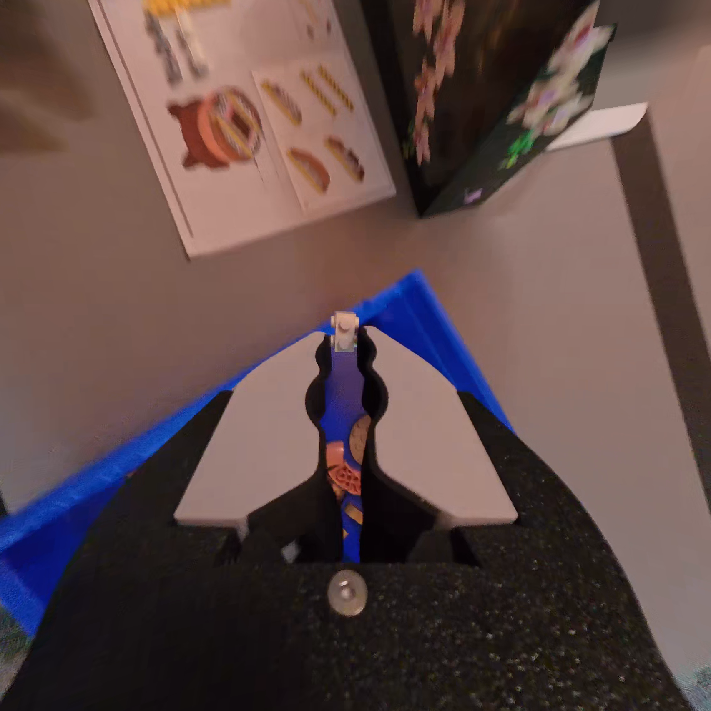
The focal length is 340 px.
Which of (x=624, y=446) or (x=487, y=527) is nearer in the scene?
(x=487, y=527)

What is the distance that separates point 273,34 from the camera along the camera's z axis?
0.880 feet

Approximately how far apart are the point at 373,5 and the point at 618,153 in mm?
248

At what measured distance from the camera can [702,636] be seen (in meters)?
0.33

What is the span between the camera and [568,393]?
310 mm

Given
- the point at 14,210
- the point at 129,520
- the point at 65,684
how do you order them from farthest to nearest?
the point at 14,210, the point at 129,520, the point at 65,684

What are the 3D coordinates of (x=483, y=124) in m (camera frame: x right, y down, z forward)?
(0.067, -0.120, 0.180)

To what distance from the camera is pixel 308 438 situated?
7.9 cm

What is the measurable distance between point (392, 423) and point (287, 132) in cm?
27.7

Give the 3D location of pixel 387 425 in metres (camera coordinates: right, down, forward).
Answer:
(0.008, 0.017, 0.083)

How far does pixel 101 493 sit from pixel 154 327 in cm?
12.3

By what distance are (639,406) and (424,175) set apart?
291mm

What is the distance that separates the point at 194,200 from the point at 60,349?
0.15 meters

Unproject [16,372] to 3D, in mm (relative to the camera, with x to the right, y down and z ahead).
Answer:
(-248, 13, 240)

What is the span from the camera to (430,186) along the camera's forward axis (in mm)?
251

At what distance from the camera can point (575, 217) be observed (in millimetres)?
310

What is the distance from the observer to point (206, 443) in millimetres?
77

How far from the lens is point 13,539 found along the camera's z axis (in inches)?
7.49

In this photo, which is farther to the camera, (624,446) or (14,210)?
(624,446)

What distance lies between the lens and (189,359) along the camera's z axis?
0.851 feet

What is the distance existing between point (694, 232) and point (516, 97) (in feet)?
1.00

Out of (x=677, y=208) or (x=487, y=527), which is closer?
(x=487, y=527)

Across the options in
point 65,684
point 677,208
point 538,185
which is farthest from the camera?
point 677,208
